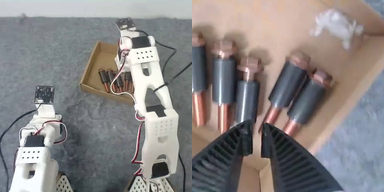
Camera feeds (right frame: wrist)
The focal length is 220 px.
Question: Compute the norm of the vector from the small white scrap near (x=335, y=23) to the dark grey sleeve near (x=192, y=70). (Unit: millimeters) No need to be exact. Number only.
Answer: 110

Question: Taking 70 mm as the threshold, is the dark grey sleeve near (x=192, y=70) beyond it from the camera?
Answer: Yes

Question: Figure out the depth difference between point (x=265, y=182) and the closer point (x=349, y=7)
(Unit: millimeters) No need to be exact. Number only.
Answer: 28

Question: What's the range from the camera to point (x=299, y=87), in millimeters? No need to be exact. Number only.
Answer: 179

Question: Estimate depth: the copper-coloured bolt near (x=199, y=110). (Unit: millimeters) No need to be exact. Number only.
Answer: 174

